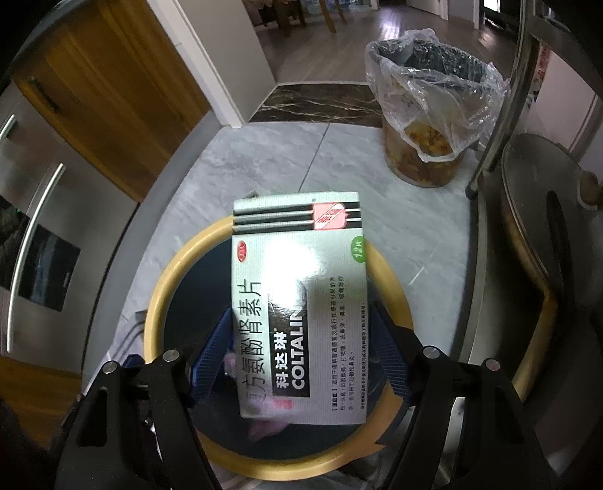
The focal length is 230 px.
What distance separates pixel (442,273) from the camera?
40.3 centimetres
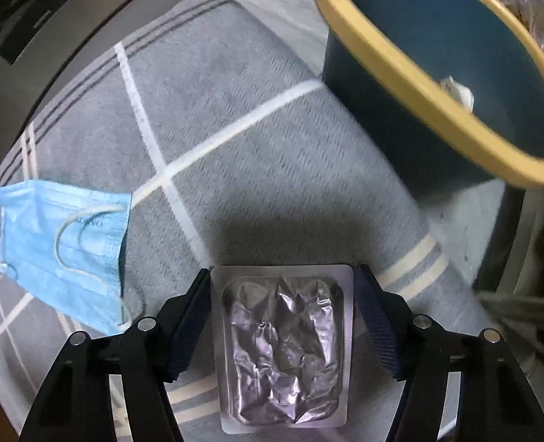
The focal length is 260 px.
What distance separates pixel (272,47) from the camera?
15.1 centimetres
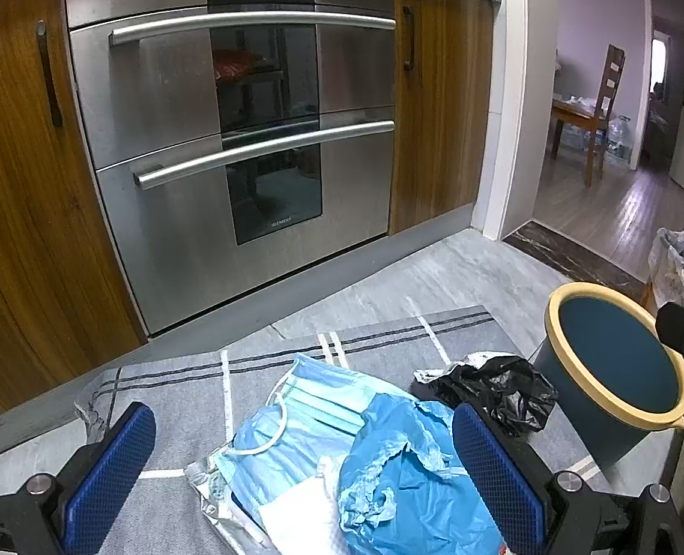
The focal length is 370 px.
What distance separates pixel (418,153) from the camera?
84.7 centimetres
